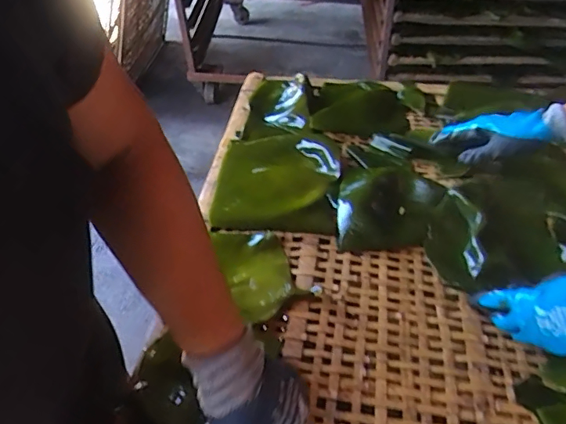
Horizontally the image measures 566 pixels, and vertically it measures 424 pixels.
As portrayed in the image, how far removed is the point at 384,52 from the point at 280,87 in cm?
170.4

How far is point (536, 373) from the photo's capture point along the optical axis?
61.0 centimetres

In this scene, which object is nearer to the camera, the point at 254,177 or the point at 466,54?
the point at 254,177

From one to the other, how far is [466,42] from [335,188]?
212.1cm

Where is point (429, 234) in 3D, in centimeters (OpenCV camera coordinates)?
(21.5, 3.3, 76.1)

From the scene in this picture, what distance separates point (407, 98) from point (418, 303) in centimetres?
51.7

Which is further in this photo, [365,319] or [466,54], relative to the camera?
[466,54]

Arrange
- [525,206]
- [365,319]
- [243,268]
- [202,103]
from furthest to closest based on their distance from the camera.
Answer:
[202,103], [525,206], [243,268], [365,319]

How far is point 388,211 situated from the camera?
2.600ft

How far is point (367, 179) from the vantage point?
0.840 meters

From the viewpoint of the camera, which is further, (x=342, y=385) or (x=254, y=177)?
(x=254, y=177)

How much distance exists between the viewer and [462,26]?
101.69 inches

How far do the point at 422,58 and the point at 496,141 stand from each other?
1.945m

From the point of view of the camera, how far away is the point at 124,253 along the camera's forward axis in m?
0.429

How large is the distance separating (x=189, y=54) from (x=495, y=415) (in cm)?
226.6

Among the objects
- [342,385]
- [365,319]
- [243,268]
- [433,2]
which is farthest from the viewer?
[433,2]

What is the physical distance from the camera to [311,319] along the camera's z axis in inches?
25.79

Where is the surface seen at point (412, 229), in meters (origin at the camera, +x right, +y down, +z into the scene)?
(0.192, 0.026, 0.772)

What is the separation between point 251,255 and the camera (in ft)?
2.469

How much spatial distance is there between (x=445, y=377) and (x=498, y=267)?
0.183m

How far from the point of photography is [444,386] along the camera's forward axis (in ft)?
1.938

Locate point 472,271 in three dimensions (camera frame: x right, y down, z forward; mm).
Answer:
(265, 83, 729)

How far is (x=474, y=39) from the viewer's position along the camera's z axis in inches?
102.82
